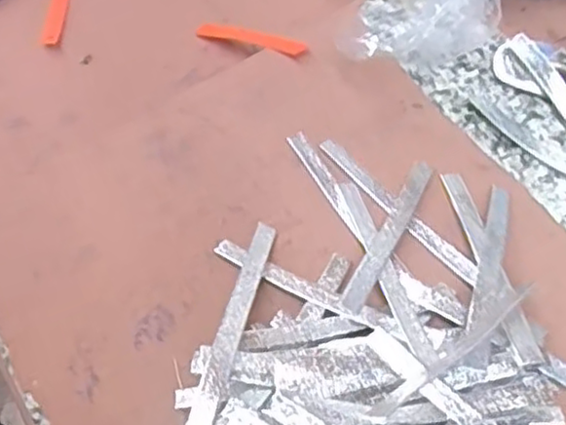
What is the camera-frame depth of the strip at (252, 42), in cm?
37.6
